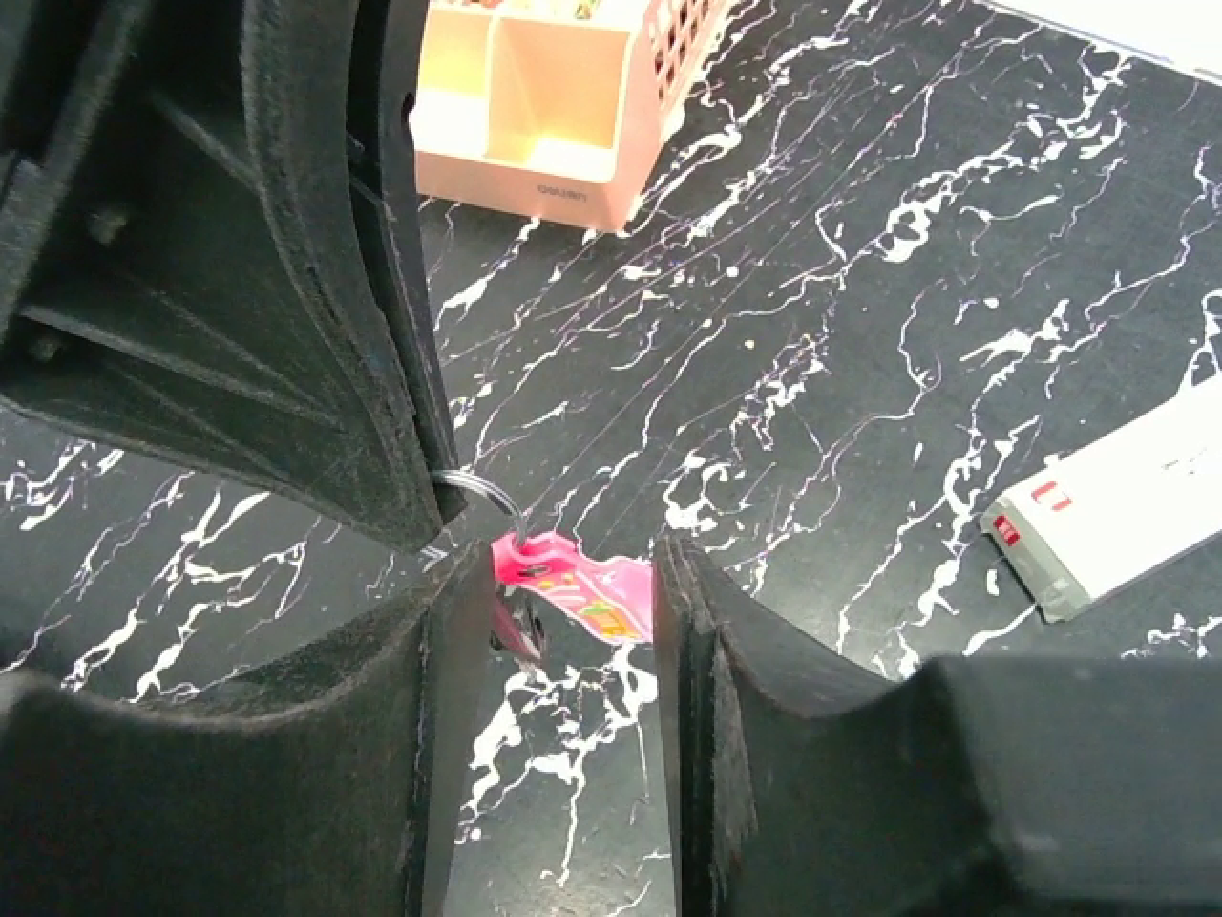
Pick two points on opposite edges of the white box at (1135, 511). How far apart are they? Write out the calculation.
Actual size: about 5.4 cm
Edge pixels: (1096, 442), (1164, 562)
Apparent size = sqrt((1164 - 1096)^2 + (562 - 442)^2) = 138 px
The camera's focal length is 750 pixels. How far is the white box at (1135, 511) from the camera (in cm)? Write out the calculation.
Depth = focal length * actual size / apparent size = 750 * 5.4 / 138 = 29.3 cm
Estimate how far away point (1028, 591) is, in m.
0.327
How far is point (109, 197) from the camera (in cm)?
9.6
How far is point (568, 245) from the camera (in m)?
0.449
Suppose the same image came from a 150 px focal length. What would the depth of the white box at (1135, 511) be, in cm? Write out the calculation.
Depth = focal length * actual size / apparent size = 150 * 5.4 / 138 = 5.9 cm
